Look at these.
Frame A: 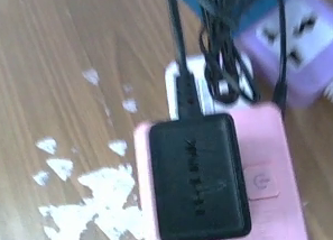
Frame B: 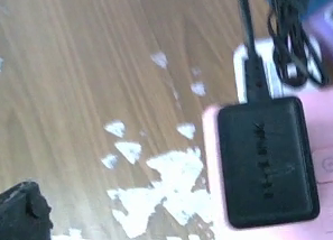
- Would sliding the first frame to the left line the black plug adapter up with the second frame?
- No
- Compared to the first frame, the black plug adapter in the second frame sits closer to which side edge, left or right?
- Right
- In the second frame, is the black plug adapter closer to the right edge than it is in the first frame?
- Yes
